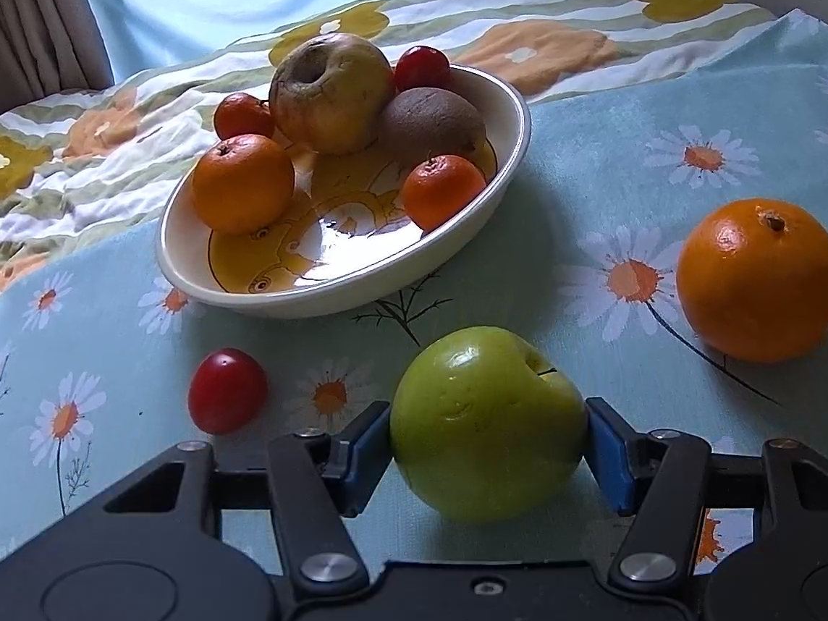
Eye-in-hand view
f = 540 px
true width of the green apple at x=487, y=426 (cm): 5
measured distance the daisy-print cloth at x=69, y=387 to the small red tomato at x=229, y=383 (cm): 14
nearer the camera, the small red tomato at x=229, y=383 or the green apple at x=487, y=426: green apple
